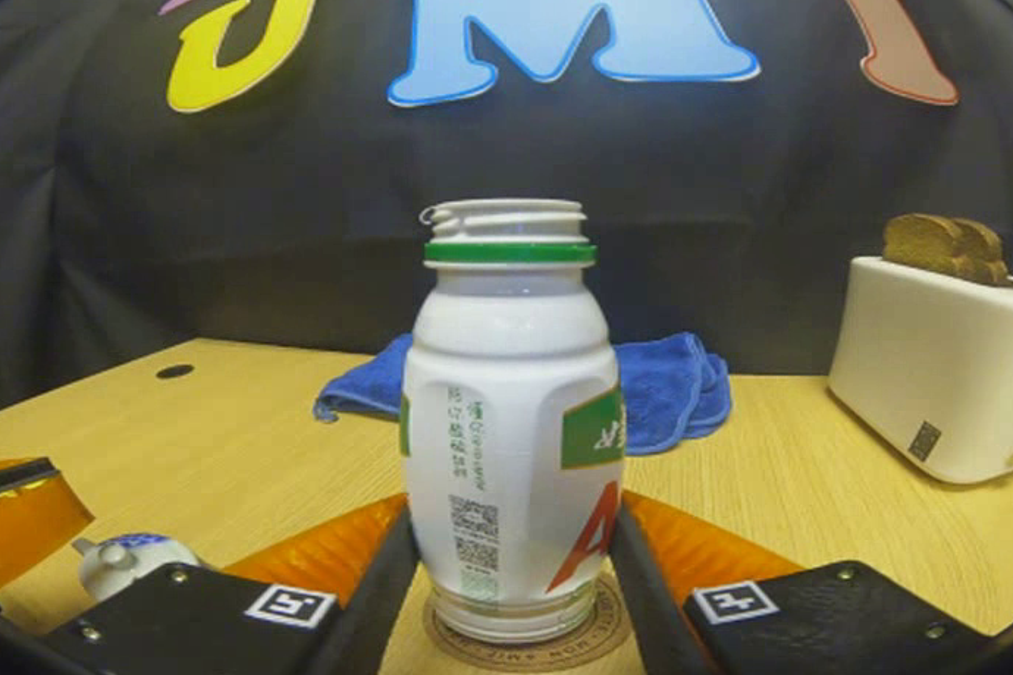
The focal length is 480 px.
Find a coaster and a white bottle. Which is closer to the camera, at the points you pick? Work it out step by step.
Coaster: at (574, 649), depth ~ 14.2 cm
White bottle: at (510, 366), depth ~ 9.9 cm
Comparison: 9.9 < 14.2
Closer: white bottle
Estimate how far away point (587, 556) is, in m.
0.121
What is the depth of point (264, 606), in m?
0.069
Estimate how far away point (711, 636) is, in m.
0.064
